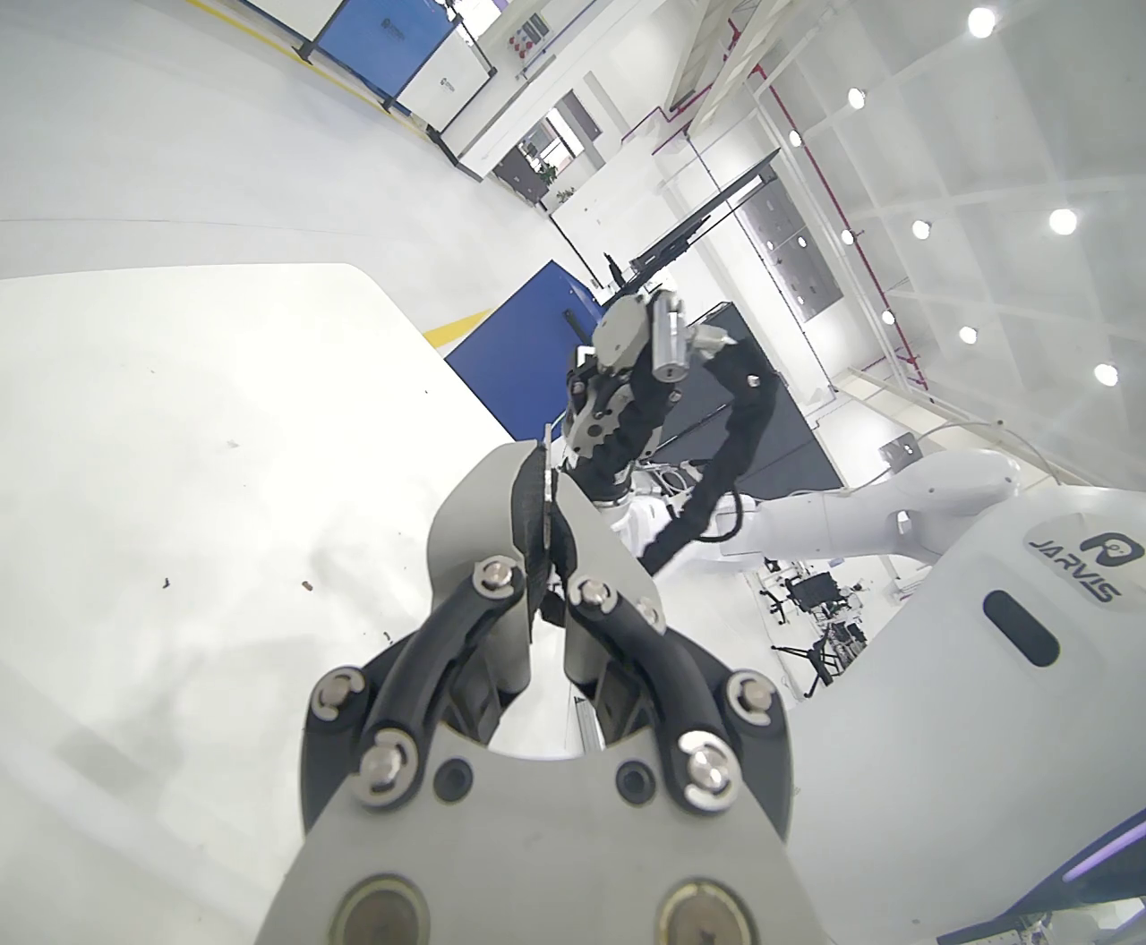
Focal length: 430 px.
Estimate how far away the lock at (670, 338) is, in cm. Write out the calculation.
Actual span: about 5.6 cm
Edge pixels: (669, 291), (672, 383)
Apparent span = sqrt((672 - 669)^2 + (383 - 291)^2) = 92 px
Depth = focal length * actual span / apparent span = 430 * 5.6 / 92 = 26.2 cm
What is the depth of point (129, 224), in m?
1.103
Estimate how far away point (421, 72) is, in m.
3.972
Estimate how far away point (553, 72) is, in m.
4.348
